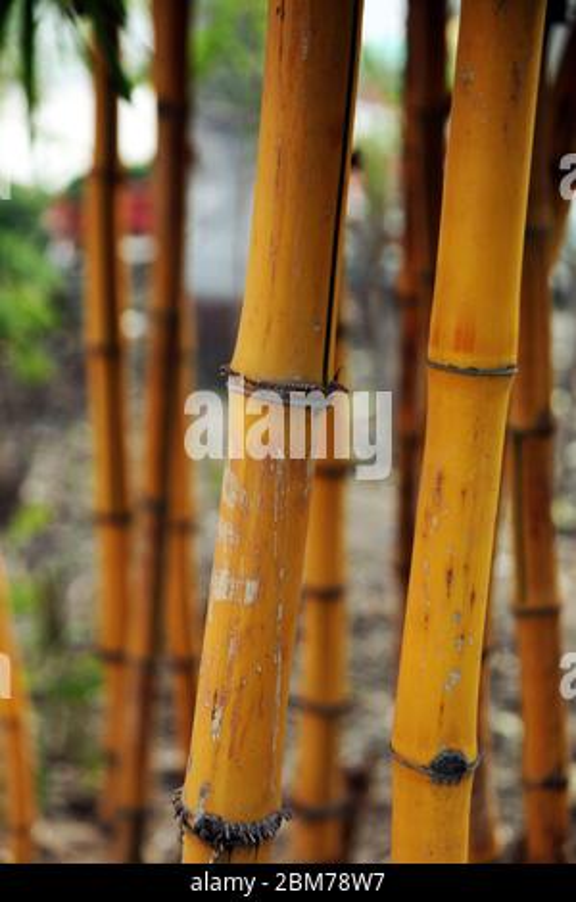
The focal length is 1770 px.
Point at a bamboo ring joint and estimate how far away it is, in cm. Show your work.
Position in the image: (225, 828)
Opposite edges: (177, 820), (277, 831)
Span in the image = √((277 - 177)² + (831 - 820)²) = 101 px
True span ≈ 7.2 cm
Distance from the camera = focal length × true span / span in the image = 1770 × 7.2 / 101 = 126.2 cm
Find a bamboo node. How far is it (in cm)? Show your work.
Position in the image: (283, 388)
Opposite edges: (221, 375), (346, 392)
Span in the image = √((346 - 221)² + (392 - 375)²) = 126 px
True span ≈ 8.8 cm
Distance from the camera = focal length × true span / span in the image = 1770 × 8.8 / 126 = 123.6 cm
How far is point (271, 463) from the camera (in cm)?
123.8
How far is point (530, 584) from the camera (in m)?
1.70
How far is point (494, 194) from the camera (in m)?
1.19
